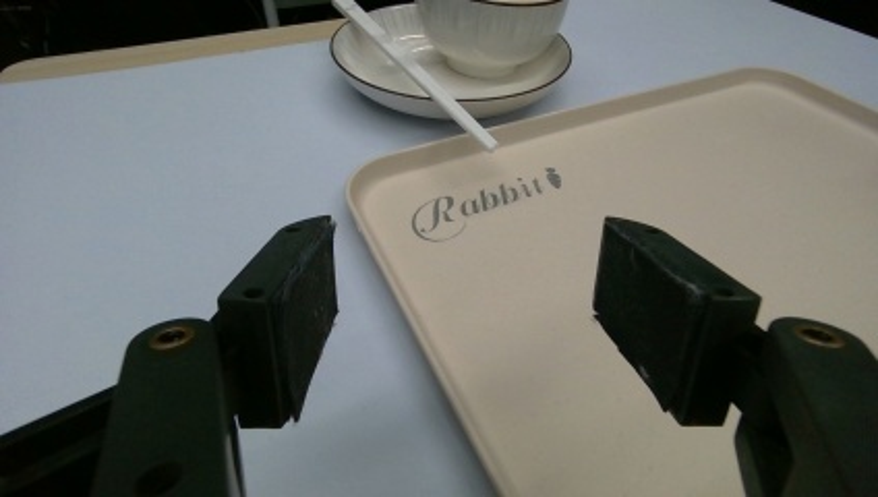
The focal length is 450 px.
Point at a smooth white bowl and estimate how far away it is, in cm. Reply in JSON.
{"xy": [491, 36], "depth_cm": 30.3}
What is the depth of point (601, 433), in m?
0.171
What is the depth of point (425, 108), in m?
0.290
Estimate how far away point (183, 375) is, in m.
0.062
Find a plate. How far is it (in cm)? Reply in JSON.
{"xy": [386, 75], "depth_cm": 35.3}
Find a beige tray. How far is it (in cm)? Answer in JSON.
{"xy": [729, 158], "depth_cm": 30.2}
